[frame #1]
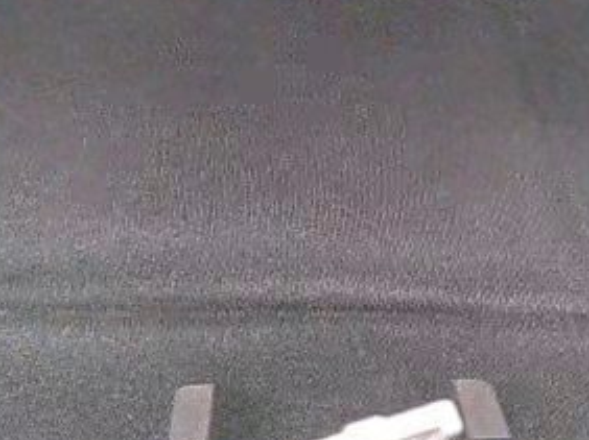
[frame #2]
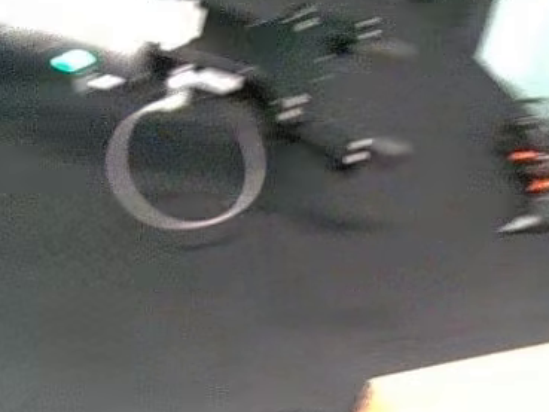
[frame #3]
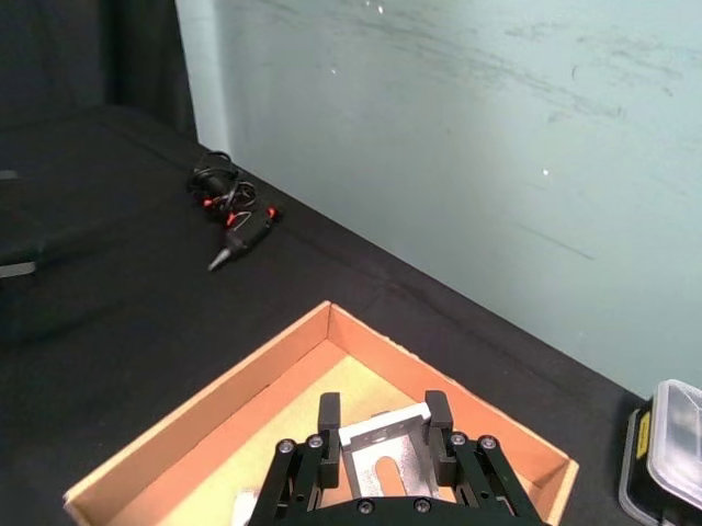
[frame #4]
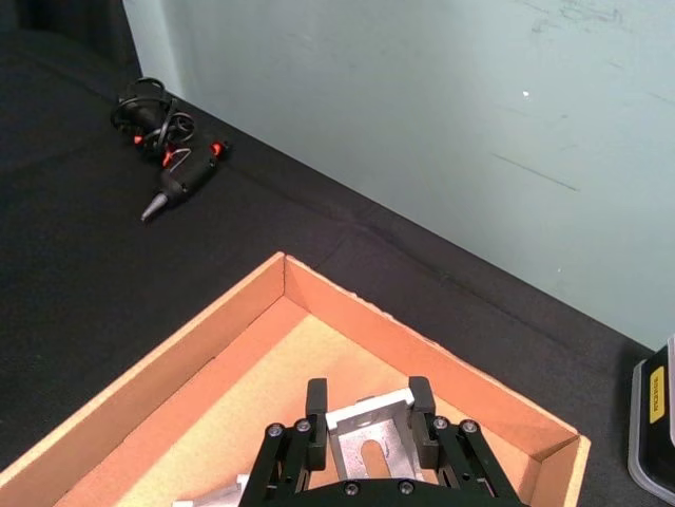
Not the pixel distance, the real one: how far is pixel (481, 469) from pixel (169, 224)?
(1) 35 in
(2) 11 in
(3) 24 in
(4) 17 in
(2)
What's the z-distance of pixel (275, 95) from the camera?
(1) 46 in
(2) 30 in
(2)
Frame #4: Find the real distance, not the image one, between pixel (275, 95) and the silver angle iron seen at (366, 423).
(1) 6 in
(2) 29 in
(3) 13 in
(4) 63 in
(2)
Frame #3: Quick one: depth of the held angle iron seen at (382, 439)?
6 in.
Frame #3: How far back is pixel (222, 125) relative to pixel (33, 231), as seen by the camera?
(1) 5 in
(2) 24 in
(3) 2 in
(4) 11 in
(2)
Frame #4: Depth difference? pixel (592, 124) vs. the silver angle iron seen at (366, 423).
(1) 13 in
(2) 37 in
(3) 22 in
(1)
